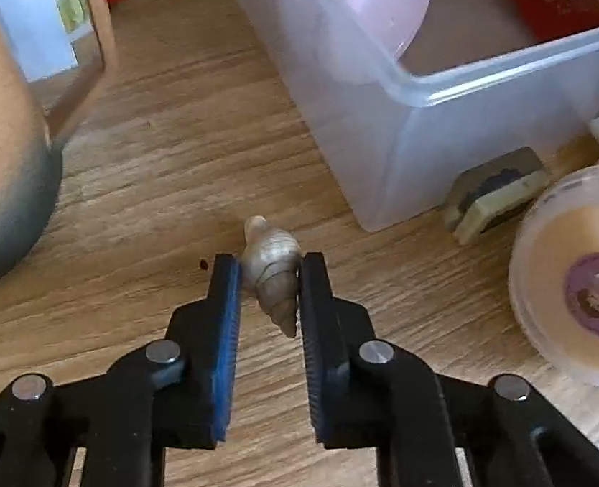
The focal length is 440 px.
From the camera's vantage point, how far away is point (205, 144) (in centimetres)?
16.2

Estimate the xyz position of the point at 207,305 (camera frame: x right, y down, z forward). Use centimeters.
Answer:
(-2.1, 1.5, 9.9)

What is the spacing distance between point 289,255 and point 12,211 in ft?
0.282

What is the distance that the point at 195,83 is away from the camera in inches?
6.90

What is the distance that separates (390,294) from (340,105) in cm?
6.1

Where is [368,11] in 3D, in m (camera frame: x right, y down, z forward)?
(0.024, -0.075, 0.130)

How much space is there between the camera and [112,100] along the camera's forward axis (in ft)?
0.557

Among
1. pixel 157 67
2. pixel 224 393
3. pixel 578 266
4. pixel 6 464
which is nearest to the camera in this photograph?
pixel 6 464

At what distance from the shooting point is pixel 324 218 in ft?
0.494

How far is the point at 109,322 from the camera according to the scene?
0.130m

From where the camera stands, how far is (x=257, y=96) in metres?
0.174

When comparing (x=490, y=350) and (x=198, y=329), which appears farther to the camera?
(x=490, y=350)

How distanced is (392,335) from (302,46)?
3.73 inches

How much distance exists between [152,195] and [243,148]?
0.038 m

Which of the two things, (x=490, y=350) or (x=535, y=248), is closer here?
(x=535, y=248)

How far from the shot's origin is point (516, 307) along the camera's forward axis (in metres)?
0.126

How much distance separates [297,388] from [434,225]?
72mm

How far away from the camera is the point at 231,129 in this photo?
165mm

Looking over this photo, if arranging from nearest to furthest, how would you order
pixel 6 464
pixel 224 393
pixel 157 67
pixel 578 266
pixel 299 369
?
pixel 6 464 < pixel 224 393 < pixel 578 266 < pixel 299 369 < pixel 157 67

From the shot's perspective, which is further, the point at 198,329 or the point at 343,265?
the point at 343,265

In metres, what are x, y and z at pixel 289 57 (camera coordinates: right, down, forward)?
(-0.003, -0.068, 0.152)

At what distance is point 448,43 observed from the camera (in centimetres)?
19.0
